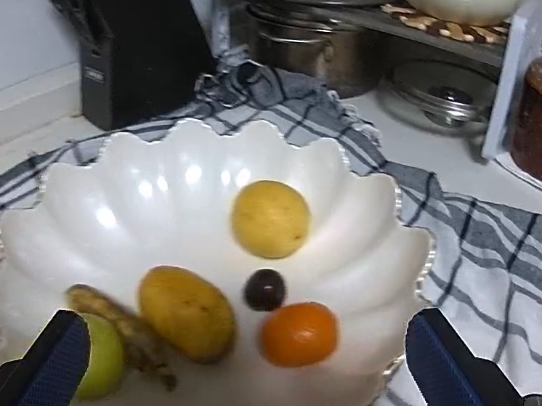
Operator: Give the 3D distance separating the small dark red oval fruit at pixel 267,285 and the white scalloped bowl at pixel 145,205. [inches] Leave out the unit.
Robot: 5.3
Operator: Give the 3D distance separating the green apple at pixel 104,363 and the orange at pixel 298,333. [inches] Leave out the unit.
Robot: 4.3
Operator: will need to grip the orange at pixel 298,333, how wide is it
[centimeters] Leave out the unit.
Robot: 4.5
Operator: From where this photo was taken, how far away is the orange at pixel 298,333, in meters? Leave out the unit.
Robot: 0.241
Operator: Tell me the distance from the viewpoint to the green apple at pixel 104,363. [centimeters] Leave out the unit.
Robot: 22.1
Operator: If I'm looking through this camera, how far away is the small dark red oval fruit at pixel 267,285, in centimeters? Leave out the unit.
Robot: 29.1
